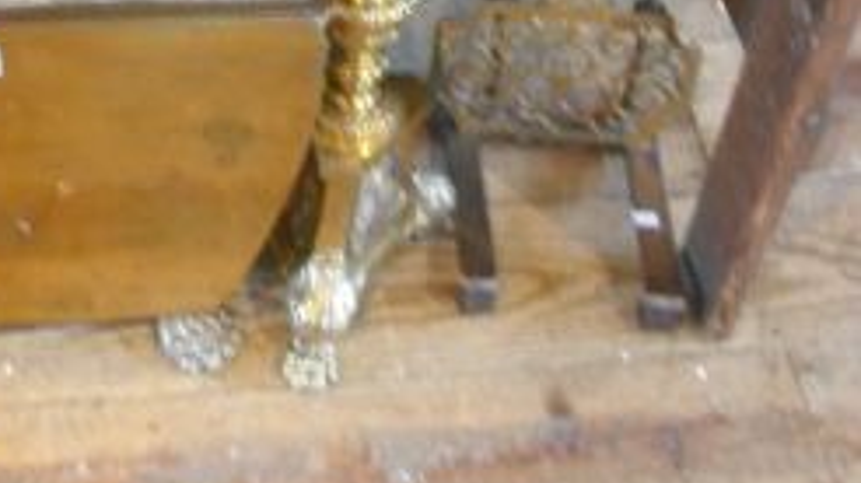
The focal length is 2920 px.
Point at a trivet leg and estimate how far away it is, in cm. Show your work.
Position in the image: (470, 218)
Edges: (449, 124), (484, 313)
Apparent size = √((484 - 449)² + (313 - 124)²) = 192 px
Physical size ≈ 12.1 cm
Distance from the camera = focal length × physical size / apparent size = 2920 × 12.1 / 192 = 184.0 cm
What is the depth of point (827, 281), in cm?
182.9
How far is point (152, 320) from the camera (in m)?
1.814
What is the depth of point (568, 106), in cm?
187.1
